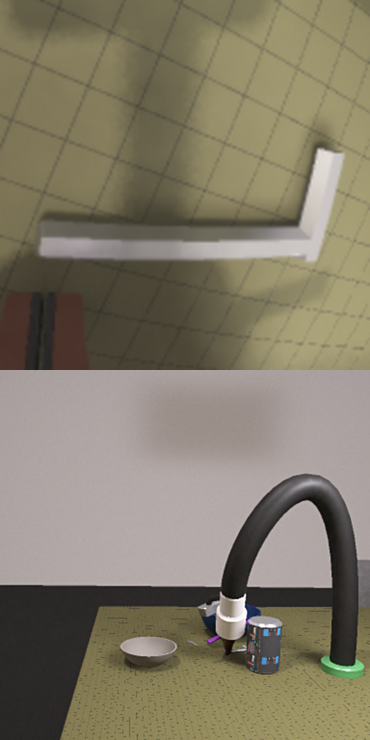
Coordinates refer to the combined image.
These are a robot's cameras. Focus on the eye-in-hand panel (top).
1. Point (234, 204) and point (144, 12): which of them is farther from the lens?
Point (234, 204) sits farther back.
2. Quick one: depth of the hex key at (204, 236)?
About 4.2 inches.
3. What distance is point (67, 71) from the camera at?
It's about 3.5 inches away.
